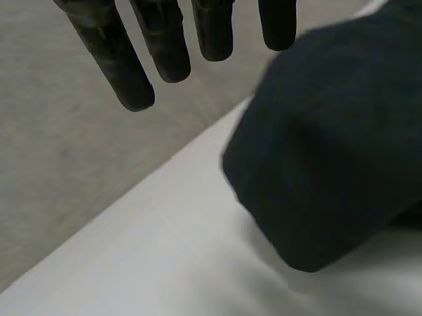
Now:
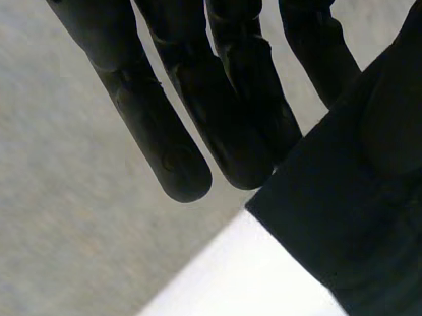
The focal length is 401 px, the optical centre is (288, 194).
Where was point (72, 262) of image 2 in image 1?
out of view
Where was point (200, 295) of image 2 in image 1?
[112, 236]
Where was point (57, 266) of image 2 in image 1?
out of view
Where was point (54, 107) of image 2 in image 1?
out of view
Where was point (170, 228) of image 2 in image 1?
[86, 161]
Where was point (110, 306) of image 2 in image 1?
out of view
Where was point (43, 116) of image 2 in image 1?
out of view
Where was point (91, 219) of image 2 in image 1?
out of view
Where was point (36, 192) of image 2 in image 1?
out of view
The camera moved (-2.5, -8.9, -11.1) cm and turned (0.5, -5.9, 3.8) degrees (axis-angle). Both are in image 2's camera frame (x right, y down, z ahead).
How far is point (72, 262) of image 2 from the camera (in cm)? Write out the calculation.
In image 1: out of view, so can't triangulate
Depth ~ 66.6 cm
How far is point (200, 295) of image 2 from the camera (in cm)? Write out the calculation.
In image 1: (112, 236)
Lens distortion: small
Corrected for the turn = (112, 236) rotated by (-0.5, 5.9, -3.8) degrees = (162, 248)
Disparity in y = 248 - 295 = -47 px
Pixels from centre = 248 - 194 = 54 px
Depth = (focal length * move down - pixels from centre * move ahead) / disparity = (401 * (-8.9) - 54 * (-11.1)) / (-47) = (-3568.9 - (-599.4)) / (-47) = -2969.5 / (-47) = 63.2 cm
